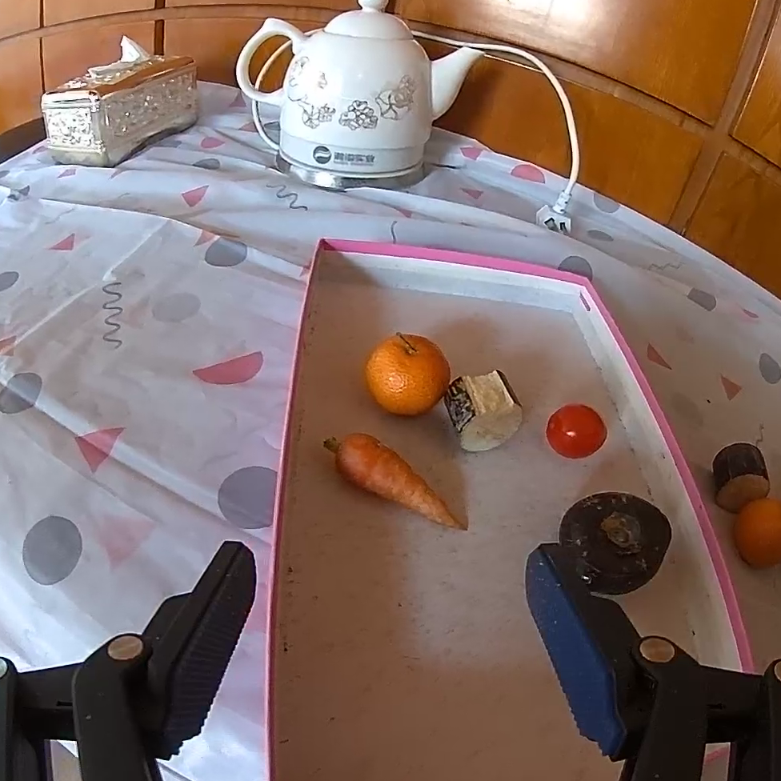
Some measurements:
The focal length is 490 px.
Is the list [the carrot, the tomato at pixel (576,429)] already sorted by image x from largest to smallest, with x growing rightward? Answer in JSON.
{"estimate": "no"}
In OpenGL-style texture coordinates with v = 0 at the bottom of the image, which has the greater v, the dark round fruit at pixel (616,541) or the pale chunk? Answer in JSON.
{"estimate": "the pale chunk"}
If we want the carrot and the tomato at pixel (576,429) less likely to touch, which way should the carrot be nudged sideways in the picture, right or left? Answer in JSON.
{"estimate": "left"}
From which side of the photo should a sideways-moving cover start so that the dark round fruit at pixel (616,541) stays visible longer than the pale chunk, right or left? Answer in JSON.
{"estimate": "left"}
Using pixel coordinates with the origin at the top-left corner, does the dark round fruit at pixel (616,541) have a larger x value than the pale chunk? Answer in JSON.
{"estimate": "yes"}
